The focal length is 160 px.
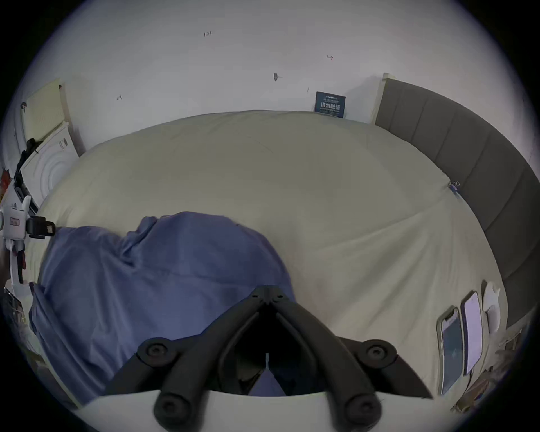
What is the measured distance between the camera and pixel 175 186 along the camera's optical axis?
10.02 inches

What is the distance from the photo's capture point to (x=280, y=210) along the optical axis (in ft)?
0.723

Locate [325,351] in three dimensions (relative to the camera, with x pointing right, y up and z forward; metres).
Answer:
(0.021, -0.051, 0.044)

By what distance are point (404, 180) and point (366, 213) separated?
0.192 meters

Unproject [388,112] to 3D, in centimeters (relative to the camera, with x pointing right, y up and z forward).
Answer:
(59.5, 52.5, 54.4)

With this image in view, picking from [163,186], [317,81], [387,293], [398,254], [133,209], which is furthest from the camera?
[317,81]

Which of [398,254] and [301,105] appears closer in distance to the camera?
[398,254]

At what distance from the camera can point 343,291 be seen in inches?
5.77

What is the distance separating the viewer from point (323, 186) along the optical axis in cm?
25.9

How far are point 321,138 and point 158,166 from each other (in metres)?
0.436

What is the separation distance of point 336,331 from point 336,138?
1.585ft

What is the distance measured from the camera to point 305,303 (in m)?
0.141

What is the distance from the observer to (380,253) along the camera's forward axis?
17.4 centimetres

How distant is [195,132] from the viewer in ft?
1.529

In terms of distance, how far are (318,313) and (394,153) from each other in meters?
0.507

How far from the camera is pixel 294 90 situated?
0.652 meters

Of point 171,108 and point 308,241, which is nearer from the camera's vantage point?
point 308,241

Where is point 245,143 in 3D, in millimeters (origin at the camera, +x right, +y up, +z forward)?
(-62, 186, 376)

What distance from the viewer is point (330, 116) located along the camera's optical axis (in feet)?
2.266

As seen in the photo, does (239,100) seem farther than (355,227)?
Yes

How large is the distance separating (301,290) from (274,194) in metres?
0.146

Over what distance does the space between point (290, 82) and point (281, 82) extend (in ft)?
0.151

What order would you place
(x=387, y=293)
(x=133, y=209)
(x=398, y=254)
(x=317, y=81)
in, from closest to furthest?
(x=387, y=293) → (x=398, y=254) → (x=133, y=209) → (x=317, y=81)
